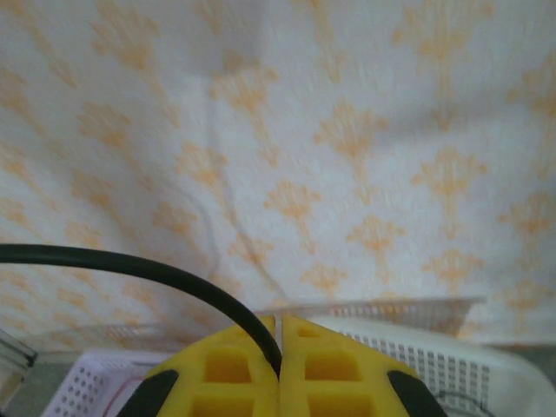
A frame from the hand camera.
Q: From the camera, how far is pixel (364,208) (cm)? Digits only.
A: 32.8
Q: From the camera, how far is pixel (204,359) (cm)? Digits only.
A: 6.8
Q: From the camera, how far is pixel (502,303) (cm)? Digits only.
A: 39.0
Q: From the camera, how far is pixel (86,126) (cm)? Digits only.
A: 31.4
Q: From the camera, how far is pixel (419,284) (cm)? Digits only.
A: 39.1
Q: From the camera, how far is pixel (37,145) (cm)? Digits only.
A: 34.0
